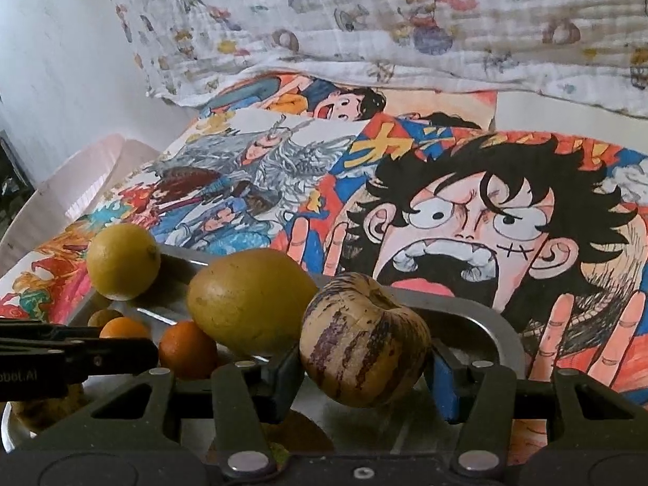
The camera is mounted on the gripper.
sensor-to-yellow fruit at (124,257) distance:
9.1 in
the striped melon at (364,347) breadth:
1.7 in
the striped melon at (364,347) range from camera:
4.5 in
